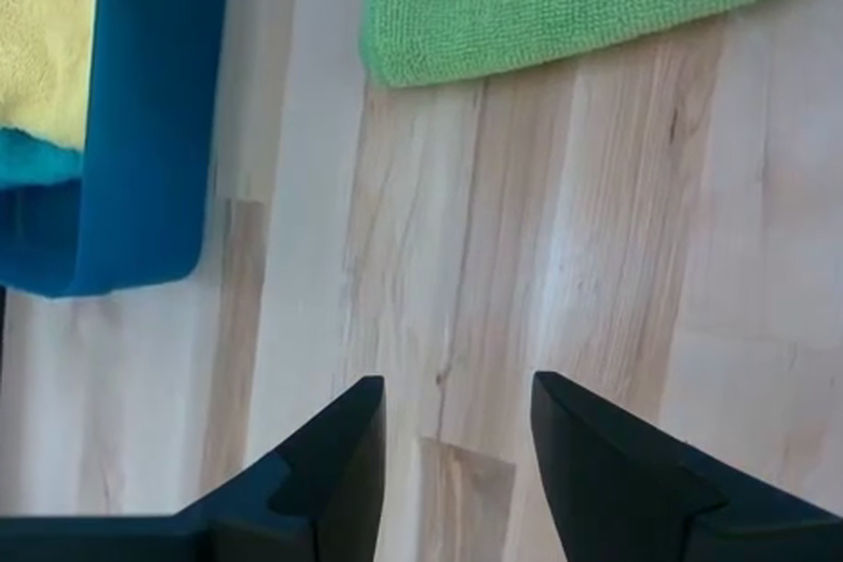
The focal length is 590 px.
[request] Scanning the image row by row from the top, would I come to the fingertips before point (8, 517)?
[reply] Yes.
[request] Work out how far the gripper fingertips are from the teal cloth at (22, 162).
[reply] Approximately 326 mm.
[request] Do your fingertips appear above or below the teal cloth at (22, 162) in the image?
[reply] Below.
